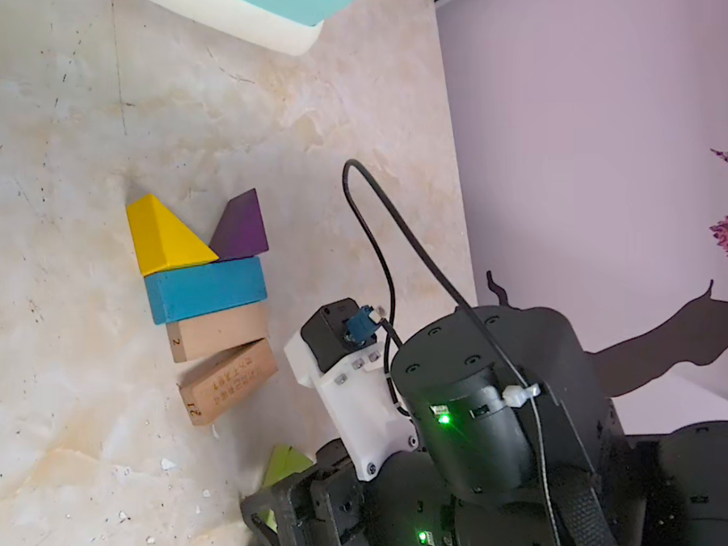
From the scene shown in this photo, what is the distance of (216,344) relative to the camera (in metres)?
0.339

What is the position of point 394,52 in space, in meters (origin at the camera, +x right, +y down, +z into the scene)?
(0.027, -0.228, 0.649)

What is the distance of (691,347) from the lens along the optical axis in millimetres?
660

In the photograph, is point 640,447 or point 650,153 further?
point 650,153

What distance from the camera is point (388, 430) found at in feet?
0.999

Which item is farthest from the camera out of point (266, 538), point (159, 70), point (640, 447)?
point (159, 70)

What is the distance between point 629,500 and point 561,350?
6.6cm

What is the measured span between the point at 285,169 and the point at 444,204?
0.281 m

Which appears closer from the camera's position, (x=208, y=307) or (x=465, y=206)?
(x=208, y=307)

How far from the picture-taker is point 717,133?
65.5 centimetres

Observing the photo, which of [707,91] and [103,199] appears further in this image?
[707,91]

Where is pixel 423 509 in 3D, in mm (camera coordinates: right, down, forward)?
(29, 113, 275)

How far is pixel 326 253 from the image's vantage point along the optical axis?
479 mm

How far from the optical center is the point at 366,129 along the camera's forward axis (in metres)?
0.570

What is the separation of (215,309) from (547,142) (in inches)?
20.96

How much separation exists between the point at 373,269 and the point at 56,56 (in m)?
0.319

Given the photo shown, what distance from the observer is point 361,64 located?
0.586 m

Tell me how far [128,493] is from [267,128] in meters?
0.284

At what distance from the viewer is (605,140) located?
70.8 cm

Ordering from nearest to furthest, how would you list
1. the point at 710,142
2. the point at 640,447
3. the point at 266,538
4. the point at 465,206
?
the point at 640,447, the point at 266,538, the point at 710,142, the point at 465,206

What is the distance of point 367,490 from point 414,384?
0.319 ft

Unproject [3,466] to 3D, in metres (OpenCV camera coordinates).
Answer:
(-0.176, 0.088, 0.230)

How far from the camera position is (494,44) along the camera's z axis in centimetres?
77.4
